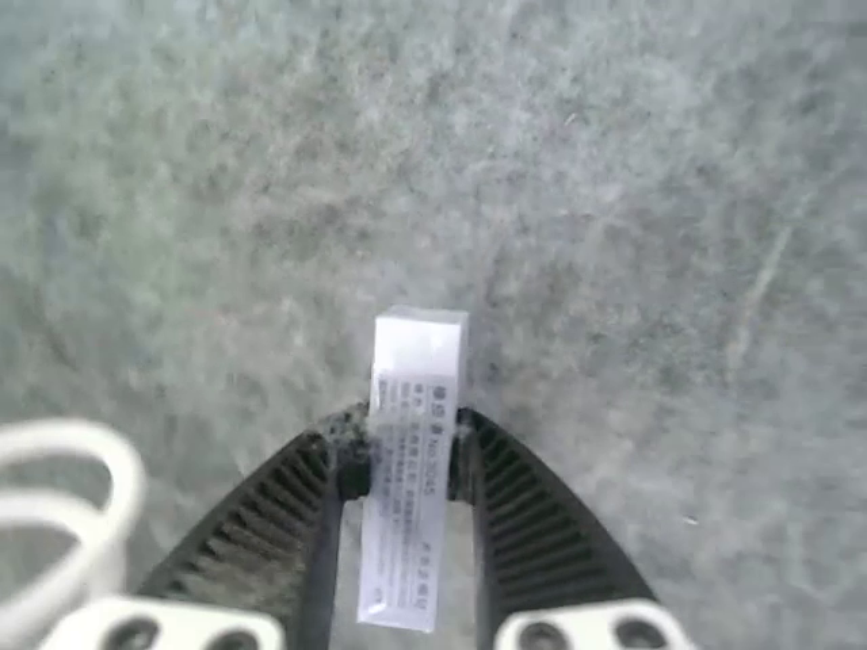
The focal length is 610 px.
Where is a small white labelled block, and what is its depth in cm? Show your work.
Location: (417, 408)
Edges: (369, 464), (448, 472)
Size in the image = √((448 - 369)² + (472 - 464)²) = 79 px
Actual size ≈ 1.6 cm
Distance from the camera = focal length · actual size / size in the image = 610 · 1.6 / 79 = 12.4 cm
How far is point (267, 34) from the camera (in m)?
0.14
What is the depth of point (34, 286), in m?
0.15
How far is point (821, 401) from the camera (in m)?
0.14
